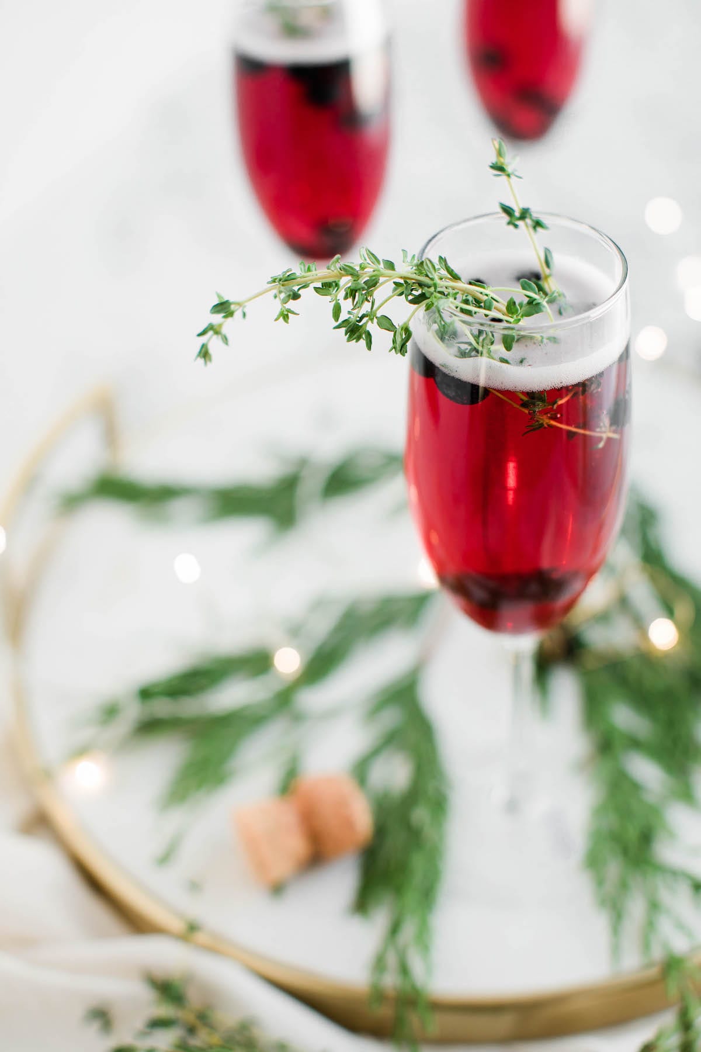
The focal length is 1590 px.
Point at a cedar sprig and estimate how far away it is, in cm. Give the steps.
Location: (247, 494)
Edges: (61, 504), (398, 473)
Size in the image = sqrt((398 - 61)**2 + (504 - 473)**2) = 338 px
True size ~ 13.8 cm
Depth = focal length * true size / size in the image = 1590 * 13.8 / 338 = 64.9 cm
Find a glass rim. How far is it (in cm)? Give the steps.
Location: (559, 222)
Edges: (431, 235), (624, 291)
Size in the image = sqrt((624 - 431)**2 + (291 - 235)**2) = 201 px
True size ~ 5.3 cm
Depth = focal length * true size / size in the image = 1590 * 5.3 / 201 = 41.9 cm
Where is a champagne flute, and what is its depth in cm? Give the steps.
Location: (523, 441)
Edges: (507, 803), (544, 218)
Size in the image = sqrt((544 - 507)**2 + (803 - 218)**2) = 586 px
True size ~ 16.3 cm
Depth = focal length * true size / size in the image = 1590 * 16.3 / 586 = 44.2 cm
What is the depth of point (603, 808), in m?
0.516
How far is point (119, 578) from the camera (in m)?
0.628
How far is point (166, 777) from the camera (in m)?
0.548
